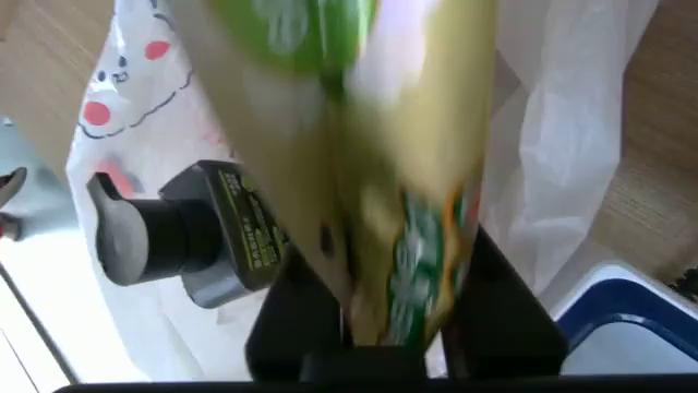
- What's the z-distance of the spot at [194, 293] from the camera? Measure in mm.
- 157 mm.
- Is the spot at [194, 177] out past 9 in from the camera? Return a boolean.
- False
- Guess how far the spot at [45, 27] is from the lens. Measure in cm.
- 36 cm.
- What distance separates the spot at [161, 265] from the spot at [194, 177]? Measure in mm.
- 40 mm.
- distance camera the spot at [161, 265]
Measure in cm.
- 13 cm.
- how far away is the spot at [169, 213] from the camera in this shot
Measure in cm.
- 14 cm.
